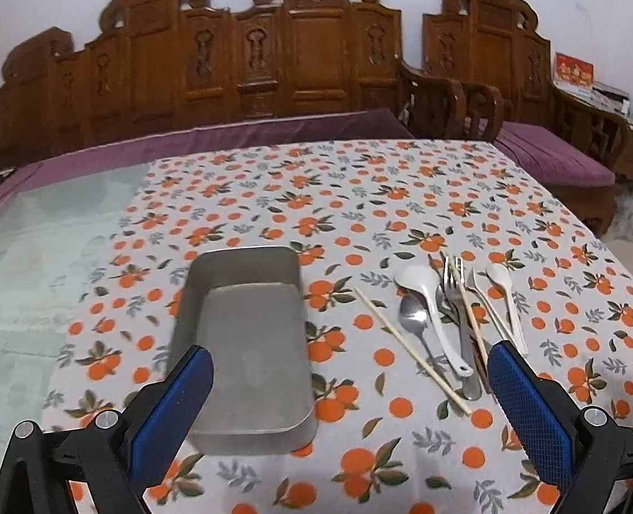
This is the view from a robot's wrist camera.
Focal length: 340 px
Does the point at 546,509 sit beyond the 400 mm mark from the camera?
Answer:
no
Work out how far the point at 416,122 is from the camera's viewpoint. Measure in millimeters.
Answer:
1099 mm or so.
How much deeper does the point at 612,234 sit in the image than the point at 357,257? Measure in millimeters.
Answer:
Estimated 798 mm.
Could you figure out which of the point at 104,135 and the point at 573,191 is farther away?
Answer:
The point at 104,135 is deeper.
